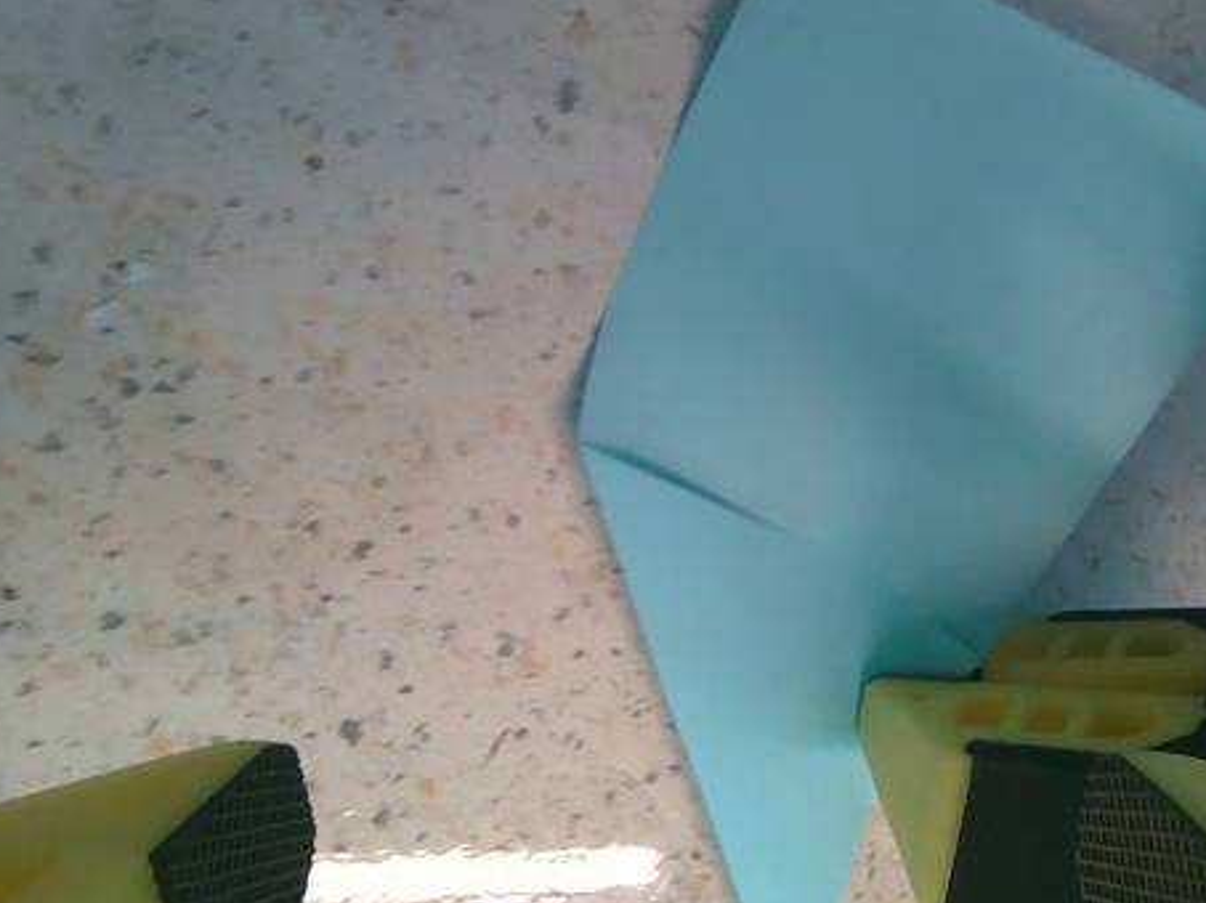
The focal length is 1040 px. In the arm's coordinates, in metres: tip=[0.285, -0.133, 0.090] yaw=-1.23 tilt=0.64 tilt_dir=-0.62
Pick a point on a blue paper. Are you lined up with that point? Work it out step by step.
Blue paper: pixel (941, 245)
Going straight down, the gripper lands at: (425, 580)
Error right in the image ≈ 0.102 m
Error up in the image ≈ 0.053 m
Image right, in the arm's axes = (cos(yaw), sin(yaw)) = (cos(-1.23), sin(-1.23)) = (0.334, -0.942)
Image up, in the arm's axes = (-sin(yaw), cos(yaw)) = (0.942, 0.334)
Move = error right * image right + error up * image up = 0.102 * (0.334, -0.942) + 0.053 * (0.942, 0.334) = (0.084, -0.078) m
Target = tip + move = (0.285, -0.133) + (0.084, -0.078) = (0.369, -0.211) m
Distance to move = sqrt(0.084^2 + (-0.078)^2) = 0.115 m
Lined up (within 0.02 m)? 0.115 >= 0.02, so no
